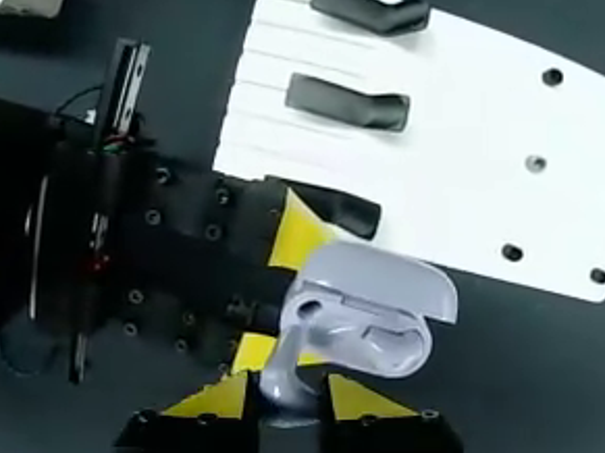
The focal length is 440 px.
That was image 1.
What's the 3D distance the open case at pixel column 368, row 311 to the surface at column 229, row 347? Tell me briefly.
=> Roughly 4.9 cm.
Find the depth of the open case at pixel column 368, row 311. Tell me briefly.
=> Estimated at 13.0 cm.
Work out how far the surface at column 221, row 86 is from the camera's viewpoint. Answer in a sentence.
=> It's about 27.0 cm away.
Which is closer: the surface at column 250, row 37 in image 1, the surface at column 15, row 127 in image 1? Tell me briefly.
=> Looks like the surface at column 15, row 127 in image 1.
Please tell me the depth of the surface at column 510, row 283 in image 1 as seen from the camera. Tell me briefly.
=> Close to 28.1 cm.
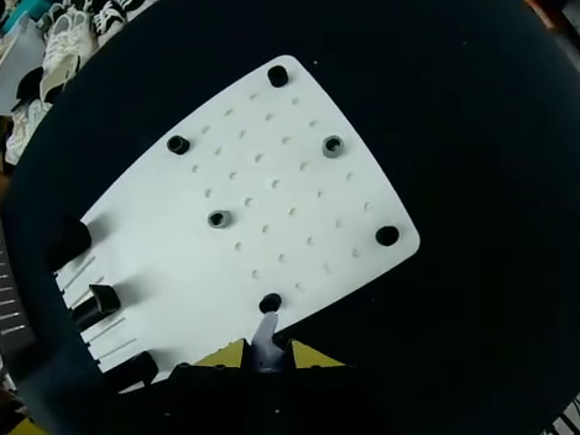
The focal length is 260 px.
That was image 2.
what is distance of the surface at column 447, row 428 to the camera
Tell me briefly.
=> Maybe 14.4 cm.
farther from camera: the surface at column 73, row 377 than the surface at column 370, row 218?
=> yes
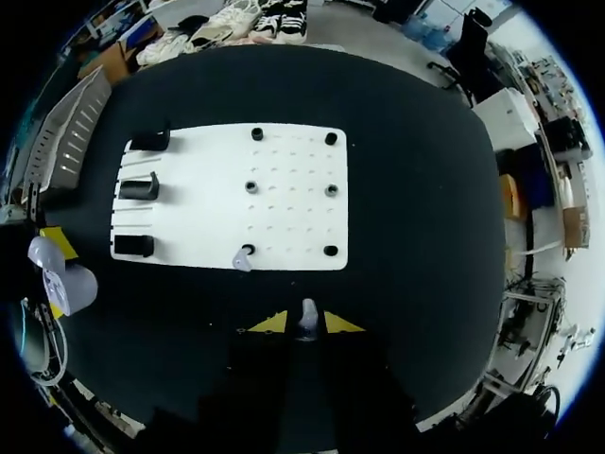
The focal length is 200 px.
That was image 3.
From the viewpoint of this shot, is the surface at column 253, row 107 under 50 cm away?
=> yes
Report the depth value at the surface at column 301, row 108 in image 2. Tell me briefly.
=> Maybe 15.7 cm.
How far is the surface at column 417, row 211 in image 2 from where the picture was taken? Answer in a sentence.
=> That's 15.4 cm.
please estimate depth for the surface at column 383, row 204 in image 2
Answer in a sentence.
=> It's 15.0 cm away.
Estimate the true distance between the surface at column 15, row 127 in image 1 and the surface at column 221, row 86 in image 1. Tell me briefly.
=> Somewhere around 16.7 cm.
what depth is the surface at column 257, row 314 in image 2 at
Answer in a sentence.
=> The camera is 15.8 cm from the surface at column 257, row 314 in image 2.
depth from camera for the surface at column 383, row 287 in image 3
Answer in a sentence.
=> I'd estimate 21.7 cm.
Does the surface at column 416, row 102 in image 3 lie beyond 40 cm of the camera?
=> no
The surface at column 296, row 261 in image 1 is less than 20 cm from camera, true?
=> yes
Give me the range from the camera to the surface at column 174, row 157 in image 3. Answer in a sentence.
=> That's 18.1 cm.
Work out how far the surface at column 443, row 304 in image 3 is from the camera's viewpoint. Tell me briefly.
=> 23.0 cm from the camera.
